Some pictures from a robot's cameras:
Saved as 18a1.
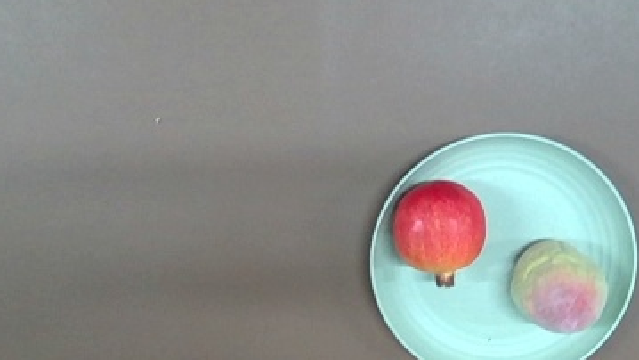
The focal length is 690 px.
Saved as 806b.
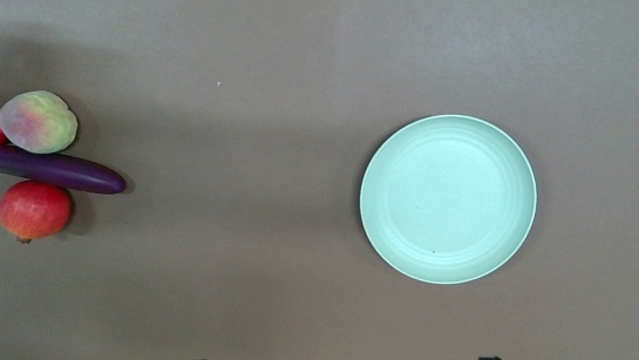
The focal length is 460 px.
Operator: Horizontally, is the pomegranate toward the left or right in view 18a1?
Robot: Right.
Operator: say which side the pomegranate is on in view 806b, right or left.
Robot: Left.
